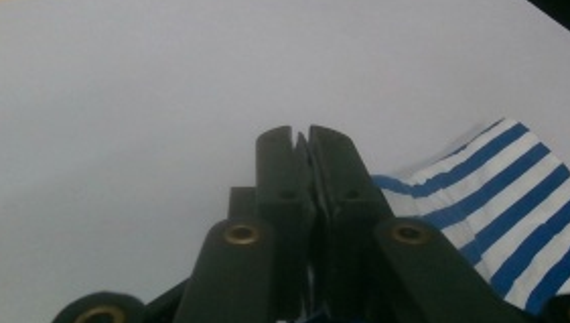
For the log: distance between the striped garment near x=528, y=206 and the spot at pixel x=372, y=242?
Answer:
24.2 centimeters.
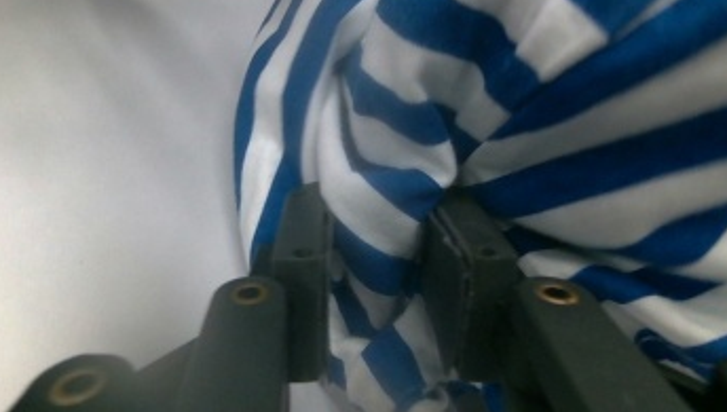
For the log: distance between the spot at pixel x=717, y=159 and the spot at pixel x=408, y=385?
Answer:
6.6 centimeters.
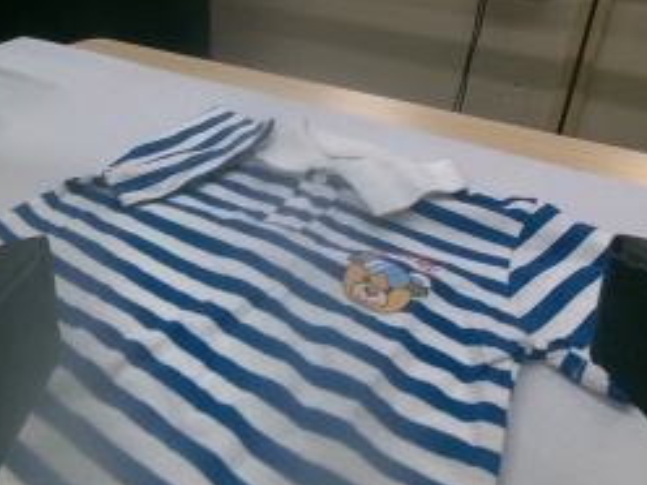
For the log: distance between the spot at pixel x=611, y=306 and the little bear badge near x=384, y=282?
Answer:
17.6 centimeters.
